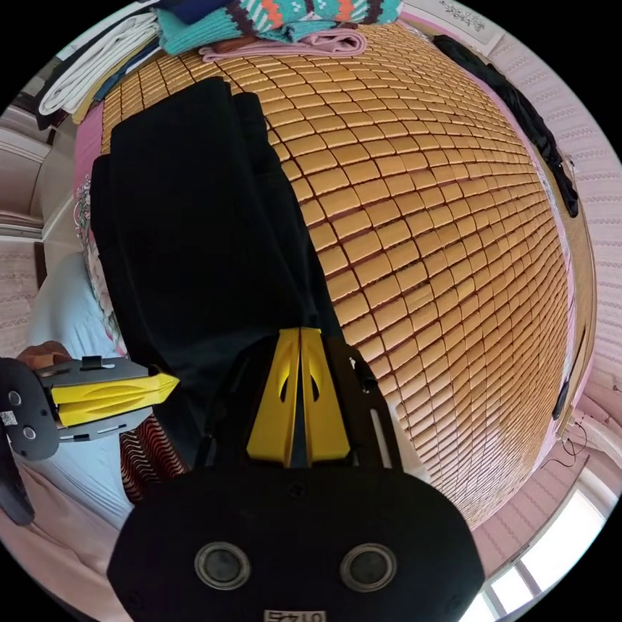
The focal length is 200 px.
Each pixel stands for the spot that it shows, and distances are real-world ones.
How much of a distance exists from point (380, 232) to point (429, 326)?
0.116m

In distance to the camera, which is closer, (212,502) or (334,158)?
(212,502)

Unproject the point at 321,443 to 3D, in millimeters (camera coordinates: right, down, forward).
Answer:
(4, 43, 57)

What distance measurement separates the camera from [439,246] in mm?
202

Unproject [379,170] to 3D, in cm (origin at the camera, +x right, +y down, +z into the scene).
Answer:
(7.4, -15.1, 18.4)

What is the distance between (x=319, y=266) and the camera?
0.171 m

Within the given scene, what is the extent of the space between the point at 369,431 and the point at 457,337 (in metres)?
0.232

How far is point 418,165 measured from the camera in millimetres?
189

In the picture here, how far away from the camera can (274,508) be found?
35 millimetres

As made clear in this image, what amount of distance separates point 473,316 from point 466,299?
27mm

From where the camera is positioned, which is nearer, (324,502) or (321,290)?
(324,502)

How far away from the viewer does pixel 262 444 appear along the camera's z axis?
56 mm

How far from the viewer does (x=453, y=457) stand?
0.242 metres

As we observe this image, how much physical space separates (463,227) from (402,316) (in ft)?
0.484

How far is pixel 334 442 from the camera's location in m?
0.058

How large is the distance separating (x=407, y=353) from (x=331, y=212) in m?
0.165

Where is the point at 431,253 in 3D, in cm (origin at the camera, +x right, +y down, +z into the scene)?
(13.5, -6.7, 20.2)

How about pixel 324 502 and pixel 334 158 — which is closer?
pixel 324 502

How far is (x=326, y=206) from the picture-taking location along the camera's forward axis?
7.01 inches

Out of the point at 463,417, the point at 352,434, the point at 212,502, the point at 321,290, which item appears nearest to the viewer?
the point at 212,502

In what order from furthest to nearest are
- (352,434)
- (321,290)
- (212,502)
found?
(321,290), (352,434), (212,502)

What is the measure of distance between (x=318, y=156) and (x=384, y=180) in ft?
0.239

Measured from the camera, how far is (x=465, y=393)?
235mm
